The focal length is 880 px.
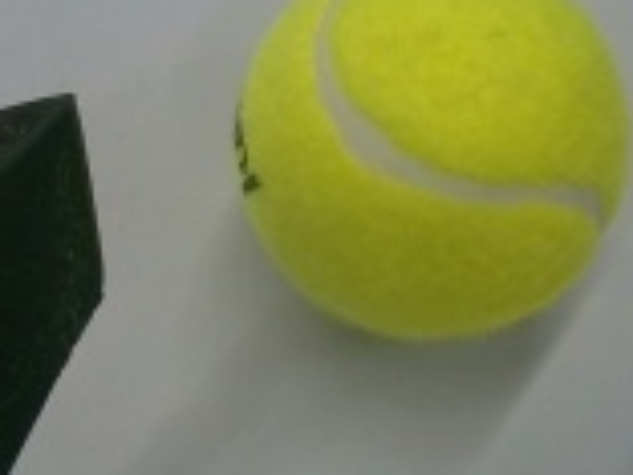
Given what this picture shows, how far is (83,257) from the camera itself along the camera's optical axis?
98 mm

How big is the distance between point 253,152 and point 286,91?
0.01 metres

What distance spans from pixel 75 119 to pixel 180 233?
80mm

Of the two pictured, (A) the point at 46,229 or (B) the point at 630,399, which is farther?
(B) the point at 630,399

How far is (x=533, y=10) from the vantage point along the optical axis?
127 mm

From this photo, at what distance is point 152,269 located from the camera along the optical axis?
0.564 feet

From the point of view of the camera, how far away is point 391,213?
12.5 centimetres

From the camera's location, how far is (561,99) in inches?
4.89

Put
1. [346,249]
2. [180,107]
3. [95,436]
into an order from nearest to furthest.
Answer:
[346,249] → [95,436] → [180,107]

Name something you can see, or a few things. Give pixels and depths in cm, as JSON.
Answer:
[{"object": "yellow tennis ball", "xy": [432, 144], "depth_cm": 12.1}]

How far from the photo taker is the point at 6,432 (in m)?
0.09

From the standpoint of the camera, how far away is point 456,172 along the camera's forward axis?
0.12 m

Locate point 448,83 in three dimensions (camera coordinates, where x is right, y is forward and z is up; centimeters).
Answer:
(1.9, 12.1, 2.1)

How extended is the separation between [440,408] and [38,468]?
0.07m

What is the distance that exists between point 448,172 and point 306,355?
0.06 m

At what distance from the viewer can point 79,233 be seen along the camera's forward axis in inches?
3.85

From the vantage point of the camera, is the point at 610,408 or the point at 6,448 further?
the point at 610,408

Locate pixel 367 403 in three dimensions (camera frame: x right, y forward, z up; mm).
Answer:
(10, 165, -31)
